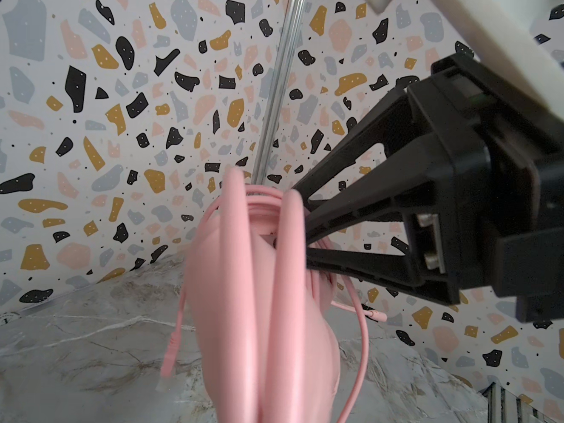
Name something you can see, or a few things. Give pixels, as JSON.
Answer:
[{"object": "pink headset", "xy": [253, 324]}, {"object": "pink cable", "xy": [362, 346]}]

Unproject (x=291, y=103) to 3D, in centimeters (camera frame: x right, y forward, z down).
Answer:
(2.2, 80.1, -26.8)

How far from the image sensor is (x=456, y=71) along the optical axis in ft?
0.442

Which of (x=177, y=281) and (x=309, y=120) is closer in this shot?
(x=177, y=281)

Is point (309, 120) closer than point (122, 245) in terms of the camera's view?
No

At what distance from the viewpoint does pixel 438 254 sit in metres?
0.110

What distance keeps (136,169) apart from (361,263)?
1.800 feet

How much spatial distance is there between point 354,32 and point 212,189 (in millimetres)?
479

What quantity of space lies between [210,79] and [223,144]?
0.149m

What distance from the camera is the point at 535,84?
86mm

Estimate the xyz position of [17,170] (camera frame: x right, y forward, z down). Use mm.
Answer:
(-392, 407, -56)

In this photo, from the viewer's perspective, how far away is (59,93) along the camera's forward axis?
42.0 cm

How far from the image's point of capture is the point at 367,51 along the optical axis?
690 millimetres

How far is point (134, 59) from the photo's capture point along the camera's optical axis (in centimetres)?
48.9

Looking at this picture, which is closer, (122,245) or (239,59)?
(122,245)

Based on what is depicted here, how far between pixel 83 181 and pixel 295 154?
1.696 ft

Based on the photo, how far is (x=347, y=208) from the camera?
0.115 m

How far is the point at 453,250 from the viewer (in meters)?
0.107
